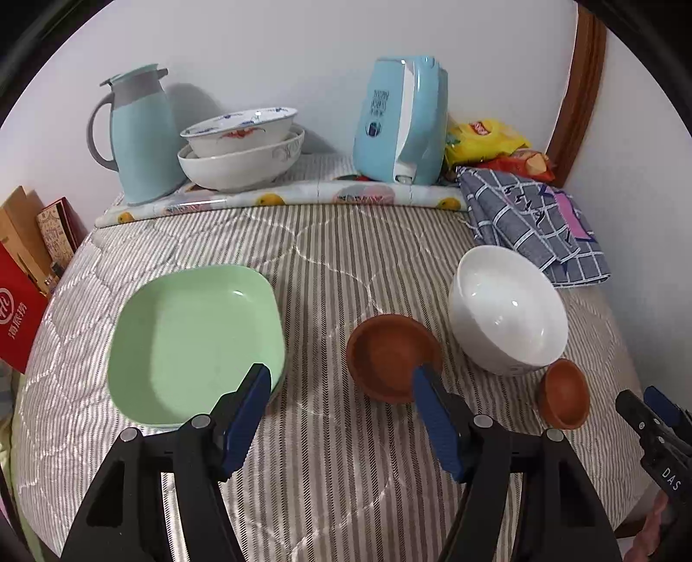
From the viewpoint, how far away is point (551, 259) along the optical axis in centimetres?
23.2

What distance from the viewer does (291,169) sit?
0.406m

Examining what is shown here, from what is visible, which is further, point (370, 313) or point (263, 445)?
point (370, 313)

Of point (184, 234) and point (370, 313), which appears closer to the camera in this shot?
point (370, 313)

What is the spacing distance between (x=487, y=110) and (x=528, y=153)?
0.499 ft

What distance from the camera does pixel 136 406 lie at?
13.7 centimetres

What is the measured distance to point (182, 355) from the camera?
0.190 m

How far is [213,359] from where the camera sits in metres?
0.193

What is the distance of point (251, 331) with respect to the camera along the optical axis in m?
0.210

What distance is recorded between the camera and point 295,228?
311 mm

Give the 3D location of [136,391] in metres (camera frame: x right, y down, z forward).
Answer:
(-0.154, 0.068, 0.146)

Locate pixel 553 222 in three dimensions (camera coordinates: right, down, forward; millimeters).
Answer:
(331, -122, 305)

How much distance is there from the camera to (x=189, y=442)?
0.062 meters

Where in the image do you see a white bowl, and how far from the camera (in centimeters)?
(506, 309), 22.9 centimeters

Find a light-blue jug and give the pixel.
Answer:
[139, 134]

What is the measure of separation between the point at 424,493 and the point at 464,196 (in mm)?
360

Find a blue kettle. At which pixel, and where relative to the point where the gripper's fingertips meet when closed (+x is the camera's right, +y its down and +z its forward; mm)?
(402,121), offset (81, -273, 158)

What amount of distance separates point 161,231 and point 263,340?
0.835 ft

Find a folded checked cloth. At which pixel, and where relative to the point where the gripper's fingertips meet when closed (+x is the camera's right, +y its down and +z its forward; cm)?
(536, 221), offset (28.9, -15.2, 17.2)

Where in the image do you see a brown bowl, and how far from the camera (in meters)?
[392, 357], 0.209 meters

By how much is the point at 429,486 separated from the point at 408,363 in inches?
3.99

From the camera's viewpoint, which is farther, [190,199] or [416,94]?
[190,199]
